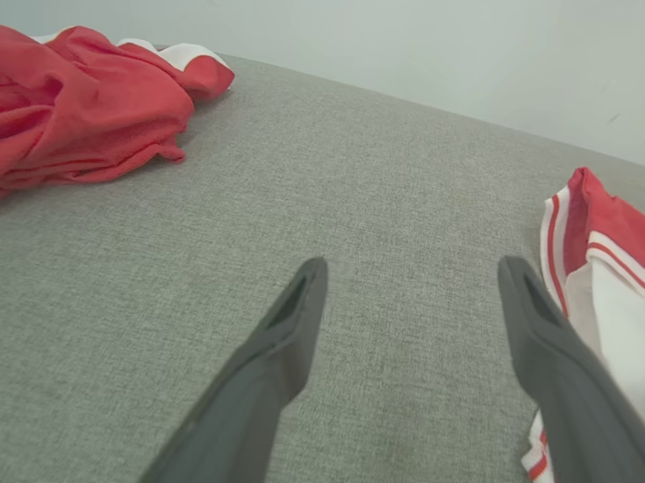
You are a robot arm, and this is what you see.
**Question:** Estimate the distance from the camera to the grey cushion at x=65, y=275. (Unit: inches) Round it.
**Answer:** 8 in

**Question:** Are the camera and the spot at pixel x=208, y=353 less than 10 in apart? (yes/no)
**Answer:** yes

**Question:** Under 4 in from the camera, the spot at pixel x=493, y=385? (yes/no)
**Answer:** no

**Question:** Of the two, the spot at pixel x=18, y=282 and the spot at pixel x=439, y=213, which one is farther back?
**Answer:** the spot at pixel x=439, y=213

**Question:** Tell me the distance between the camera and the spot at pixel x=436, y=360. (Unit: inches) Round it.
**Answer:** 7 in

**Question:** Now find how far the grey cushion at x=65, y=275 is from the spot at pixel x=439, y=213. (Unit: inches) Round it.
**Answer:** 7 in

